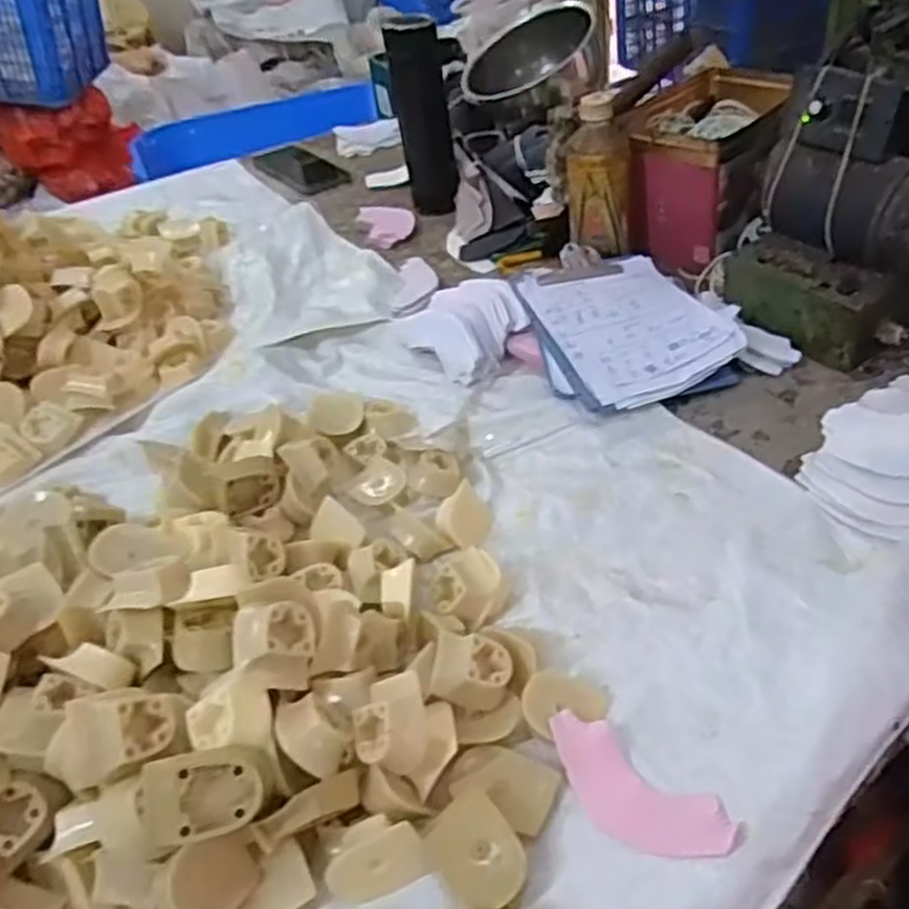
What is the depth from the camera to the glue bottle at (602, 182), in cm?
84.7
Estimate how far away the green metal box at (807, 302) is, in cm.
75.8
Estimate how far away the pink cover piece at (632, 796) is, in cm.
44.3
